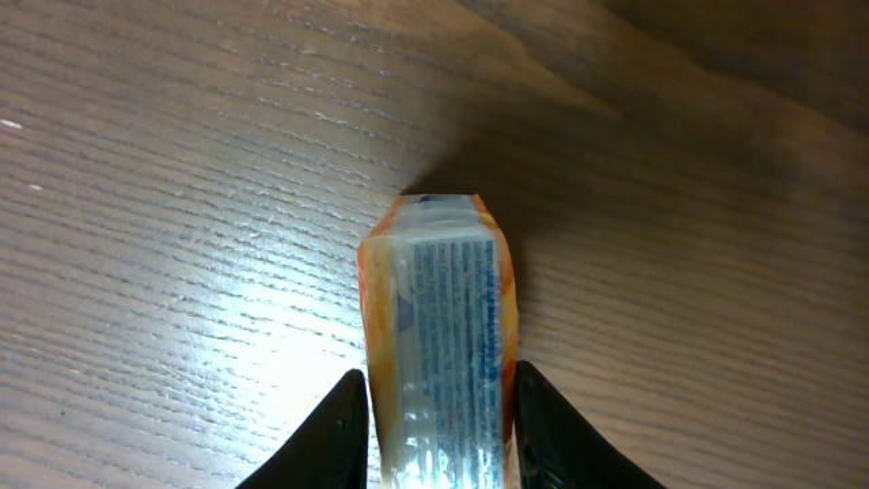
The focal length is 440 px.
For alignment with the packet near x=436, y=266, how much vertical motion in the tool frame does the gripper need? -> Around 3.4 centimetres up, I think.
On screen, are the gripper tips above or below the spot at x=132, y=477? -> The gripper tips appear above the spot at x=132, y=477 in the photo.
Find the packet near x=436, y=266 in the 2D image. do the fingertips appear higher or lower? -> In the 2D image, the fingertips appear lower than the packet near x=436, y=266.
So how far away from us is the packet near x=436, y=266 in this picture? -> 8.0 centimetres.
